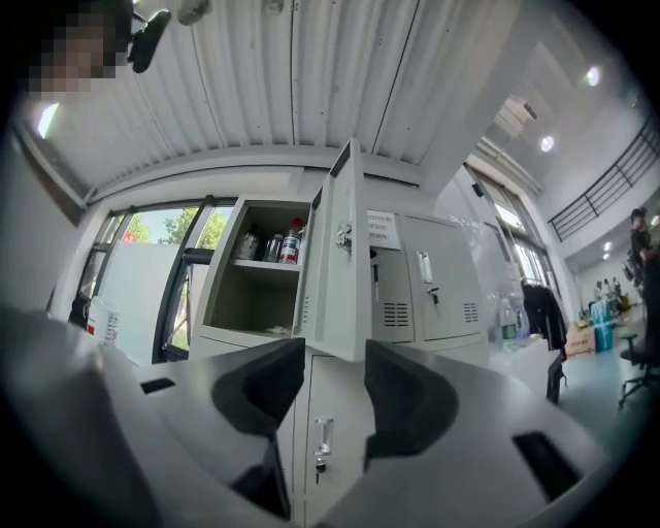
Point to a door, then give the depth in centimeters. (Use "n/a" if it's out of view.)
x=339, y=268, 24 cm
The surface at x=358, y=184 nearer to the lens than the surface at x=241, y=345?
Yes.
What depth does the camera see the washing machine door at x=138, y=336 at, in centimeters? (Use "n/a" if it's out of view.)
n/a
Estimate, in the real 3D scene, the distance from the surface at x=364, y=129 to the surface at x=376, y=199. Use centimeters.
63 cm.
